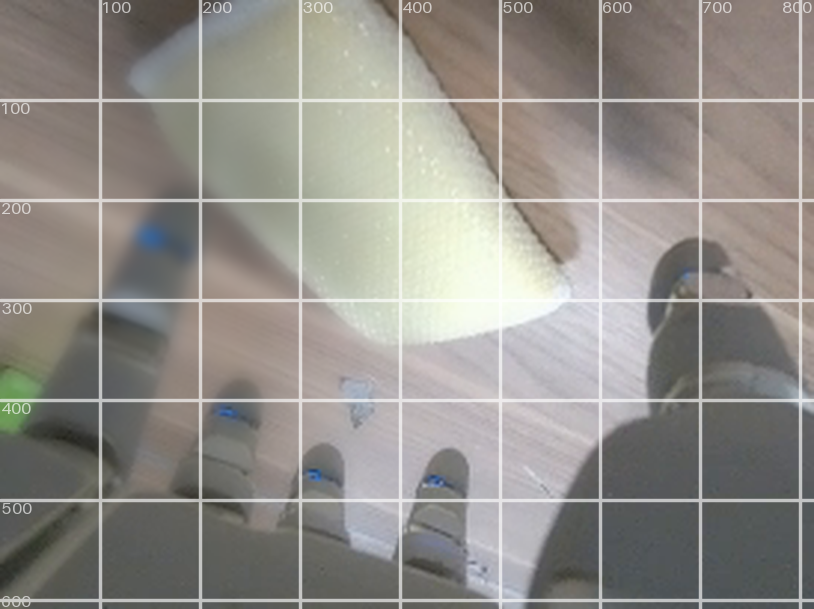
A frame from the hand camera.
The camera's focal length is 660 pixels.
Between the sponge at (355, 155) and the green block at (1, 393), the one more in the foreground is the sponge.
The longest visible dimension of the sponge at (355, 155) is 99 mm.
